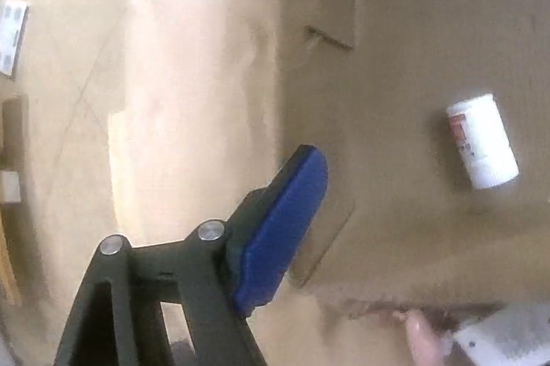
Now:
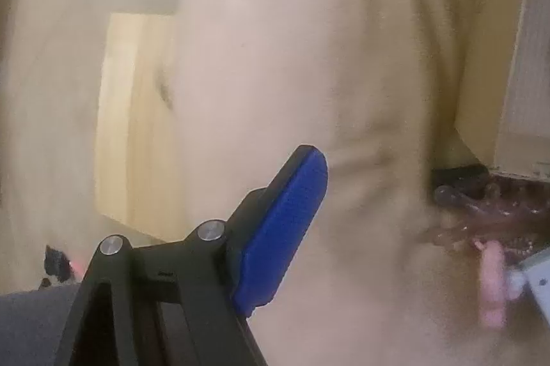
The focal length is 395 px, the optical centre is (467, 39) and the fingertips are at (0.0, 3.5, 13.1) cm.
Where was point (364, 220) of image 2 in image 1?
[291, 301]
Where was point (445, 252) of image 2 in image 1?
[366, 325]
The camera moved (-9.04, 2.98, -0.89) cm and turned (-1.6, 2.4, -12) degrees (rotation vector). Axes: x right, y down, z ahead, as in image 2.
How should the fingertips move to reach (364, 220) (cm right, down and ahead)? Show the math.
Match in image 1: (291, 301)
Lens distortion: too large to triangulate
Depth ≈ 19.1 cm
Right of the camera ≈ -5.5 cm
Down from the camera ≈ 9.7 cm
From the fingertips = (right, down, depth) − fingertips = (-5.5, 9.7, 19.1) − (0.0, 3.5, 13.1) = (-5.5, 6.2, 6.0) cm
Between the fingers? no
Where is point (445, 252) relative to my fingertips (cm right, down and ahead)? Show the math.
Match in image 1: (366, 325)
Lens distortion: too large to triangulate
Depth ≈ 19.3 cm
Right of the camera ≈ -1.2 cm
Down from the camera ≈ 11.6 cm
From the fingertips = (right, down, depth) − fingertips = (-1.2, 11.6, 19.3) − (0.0, 3.5, 13.1) = (-1.2, 8.1, 6.2) cm
Between the fingers? no
